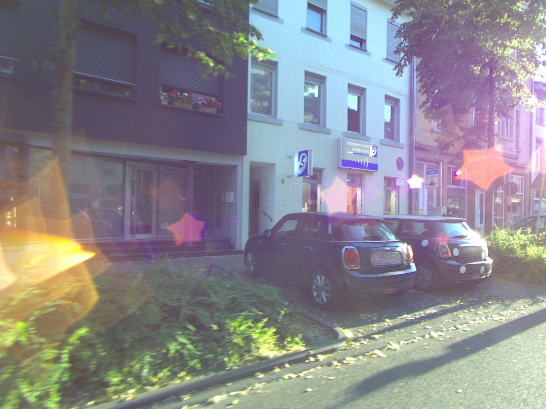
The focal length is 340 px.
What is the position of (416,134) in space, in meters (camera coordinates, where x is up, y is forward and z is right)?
(3.13, 15.55, 6.72)

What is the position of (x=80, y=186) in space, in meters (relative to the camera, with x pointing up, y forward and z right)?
(0.46, 9.09, -5.12)

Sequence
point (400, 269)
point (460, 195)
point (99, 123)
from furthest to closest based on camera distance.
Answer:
point (460, 195) > point (99, 123) > point (400, 269)

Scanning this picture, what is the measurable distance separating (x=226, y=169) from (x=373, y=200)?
6495 millimetres

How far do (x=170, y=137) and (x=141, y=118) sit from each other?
880 millimetres

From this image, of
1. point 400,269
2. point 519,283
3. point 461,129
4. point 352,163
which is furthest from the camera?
point 352,163

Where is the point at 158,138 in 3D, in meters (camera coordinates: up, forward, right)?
(1.75, 9.46, -3.20)

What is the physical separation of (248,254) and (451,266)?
159 inches

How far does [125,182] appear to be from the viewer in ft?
33.0

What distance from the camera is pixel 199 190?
12514 mm

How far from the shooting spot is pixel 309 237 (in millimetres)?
5549

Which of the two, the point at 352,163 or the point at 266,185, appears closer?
the point at 266,185

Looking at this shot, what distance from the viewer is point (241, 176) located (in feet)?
35.9

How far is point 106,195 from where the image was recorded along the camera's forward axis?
10044 mm

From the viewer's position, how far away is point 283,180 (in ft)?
38.7

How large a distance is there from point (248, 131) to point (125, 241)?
4959mm

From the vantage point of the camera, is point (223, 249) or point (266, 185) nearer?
point (223, 249)

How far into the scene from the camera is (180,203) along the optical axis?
11.8m

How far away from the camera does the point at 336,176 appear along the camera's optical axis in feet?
42.8

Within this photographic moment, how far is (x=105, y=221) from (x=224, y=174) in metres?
3.90

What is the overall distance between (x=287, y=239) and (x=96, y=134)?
588 centimetres

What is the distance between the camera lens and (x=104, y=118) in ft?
28.7

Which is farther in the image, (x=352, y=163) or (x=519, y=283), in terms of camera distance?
(x=352, y=163)
